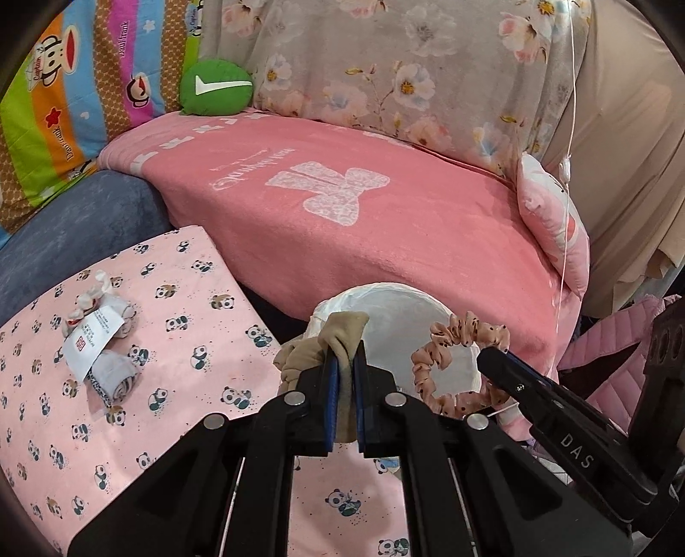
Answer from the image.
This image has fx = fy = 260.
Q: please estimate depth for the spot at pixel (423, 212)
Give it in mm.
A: 537 mm
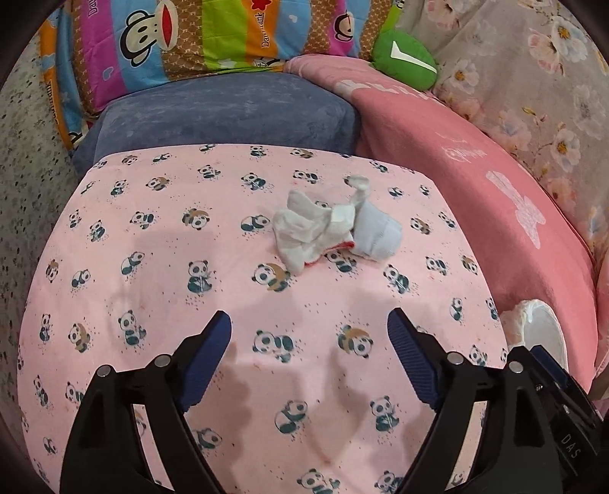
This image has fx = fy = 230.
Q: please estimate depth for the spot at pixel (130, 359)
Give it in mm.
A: 145 mm
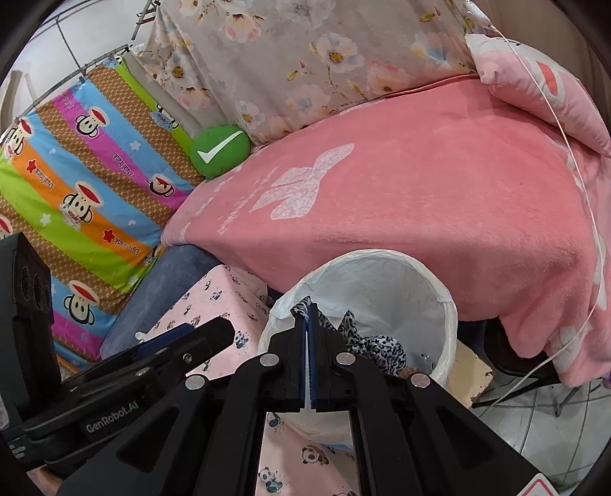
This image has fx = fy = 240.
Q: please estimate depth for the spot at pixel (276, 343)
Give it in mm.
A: 93 mm
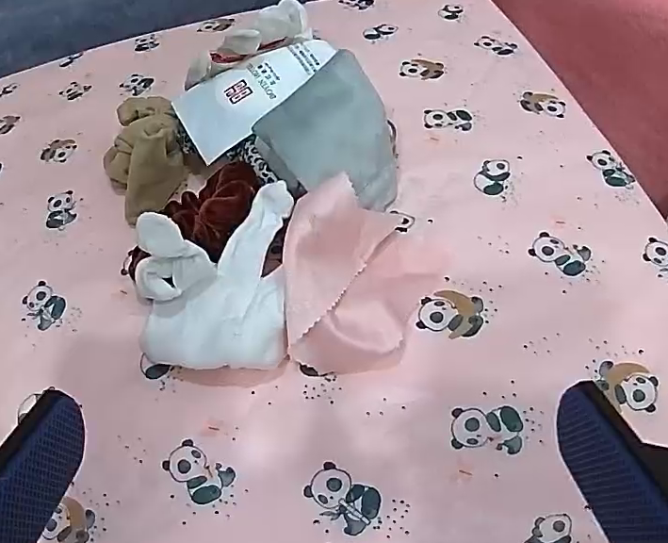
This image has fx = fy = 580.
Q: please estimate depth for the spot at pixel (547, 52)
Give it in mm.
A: 561 mm
